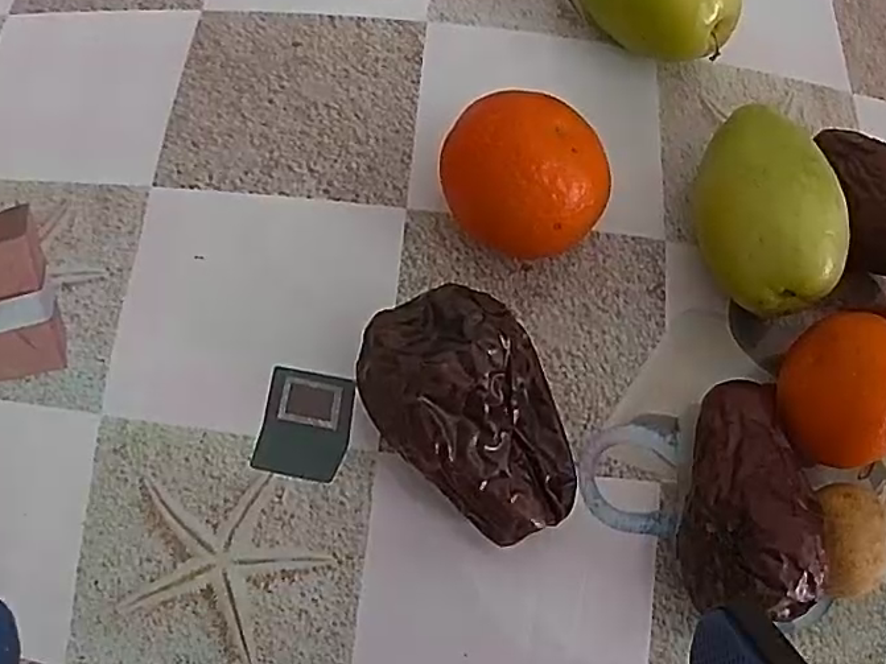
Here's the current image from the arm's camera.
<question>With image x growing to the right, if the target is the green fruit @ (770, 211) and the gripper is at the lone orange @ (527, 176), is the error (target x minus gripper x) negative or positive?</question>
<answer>positive</answer>
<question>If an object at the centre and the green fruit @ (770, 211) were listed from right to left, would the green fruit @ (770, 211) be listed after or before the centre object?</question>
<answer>before</answer>
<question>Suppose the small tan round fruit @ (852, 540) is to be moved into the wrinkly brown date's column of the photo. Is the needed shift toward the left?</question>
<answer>yes</answer>
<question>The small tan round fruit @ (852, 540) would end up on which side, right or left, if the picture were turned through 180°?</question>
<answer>left</answer>
